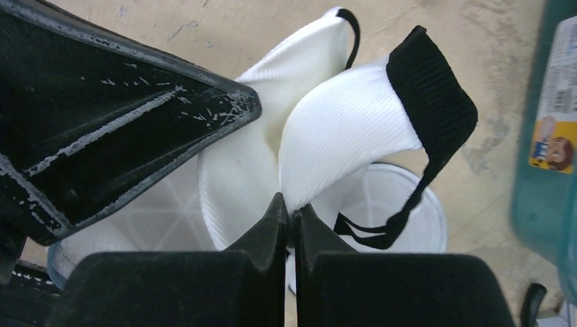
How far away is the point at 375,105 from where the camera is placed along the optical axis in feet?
0.38

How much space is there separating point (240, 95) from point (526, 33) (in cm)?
30.4

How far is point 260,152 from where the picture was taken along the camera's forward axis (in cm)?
13.8

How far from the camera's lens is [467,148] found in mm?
286

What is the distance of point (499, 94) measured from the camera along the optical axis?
11.07 inches

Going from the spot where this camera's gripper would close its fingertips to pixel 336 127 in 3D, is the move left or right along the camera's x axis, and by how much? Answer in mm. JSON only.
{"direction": "right", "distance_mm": 19}

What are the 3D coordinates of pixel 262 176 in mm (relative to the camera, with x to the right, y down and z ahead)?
(-15, 4, 141)

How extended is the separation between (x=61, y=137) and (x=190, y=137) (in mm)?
39

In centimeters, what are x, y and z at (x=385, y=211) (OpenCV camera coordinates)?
(8.7, 4.1, 28.0)

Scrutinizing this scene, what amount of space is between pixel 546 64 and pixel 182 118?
0.33 meters

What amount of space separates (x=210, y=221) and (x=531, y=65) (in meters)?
0.33

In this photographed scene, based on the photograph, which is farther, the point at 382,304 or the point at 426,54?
the point at 426,54

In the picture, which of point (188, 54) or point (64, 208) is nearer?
point (64, 208)

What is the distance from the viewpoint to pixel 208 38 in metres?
0.24

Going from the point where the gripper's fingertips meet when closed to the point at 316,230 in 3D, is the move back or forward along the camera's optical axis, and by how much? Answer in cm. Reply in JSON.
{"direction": "back", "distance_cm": 5.5}

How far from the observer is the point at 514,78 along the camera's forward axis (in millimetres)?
280

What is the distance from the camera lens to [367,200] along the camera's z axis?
276mm

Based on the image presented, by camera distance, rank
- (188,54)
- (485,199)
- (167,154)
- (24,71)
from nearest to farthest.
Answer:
(24,71), (167,154), (188,54), (485,199)

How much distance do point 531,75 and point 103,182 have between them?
357 mm

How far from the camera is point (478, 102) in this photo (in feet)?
0.92

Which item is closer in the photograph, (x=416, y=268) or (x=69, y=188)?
(x=416, y=268)

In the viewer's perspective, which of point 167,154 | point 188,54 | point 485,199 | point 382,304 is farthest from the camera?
point 485,199

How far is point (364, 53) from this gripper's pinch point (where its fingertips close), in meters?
0.17

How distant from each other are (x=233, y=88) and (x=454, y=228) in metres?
0.28

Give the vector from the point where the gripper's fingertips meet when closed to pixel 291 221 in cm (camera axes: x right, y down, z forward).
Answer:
(0.1, 0.4, -4.2)

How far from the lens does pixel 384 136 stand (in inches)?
4.44

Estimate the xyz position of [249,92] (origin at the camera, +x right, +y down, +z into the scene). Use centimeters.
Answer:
(-1.8, -3.0, 11.8)
